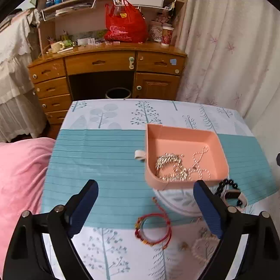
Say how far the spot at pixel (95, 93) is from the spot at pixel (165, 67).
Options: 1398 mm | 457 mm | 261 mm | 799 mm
799 mm
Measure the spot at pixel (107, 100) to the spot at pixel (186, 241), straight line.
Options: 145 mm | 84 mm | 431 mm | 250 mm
431 mm
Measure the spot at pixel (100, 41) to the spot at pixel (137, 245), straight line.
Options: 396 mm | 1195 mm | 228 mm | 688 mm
1195 mm
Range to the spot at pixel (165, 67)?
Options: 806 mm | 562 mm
806 mm
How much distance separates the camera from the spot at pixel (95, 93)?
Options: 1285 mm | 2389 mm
1285 mm
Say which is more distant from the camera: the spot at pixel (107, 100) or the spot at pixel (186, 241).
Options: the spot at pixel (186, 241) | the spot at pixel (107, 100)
the spot at pixel (107, 100)
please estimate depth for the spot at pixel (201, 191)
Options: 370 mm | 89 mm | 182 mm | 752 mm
89 mm
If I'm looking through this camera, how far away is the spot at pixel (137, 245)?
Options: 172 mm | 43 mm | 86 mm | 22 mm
172 mm
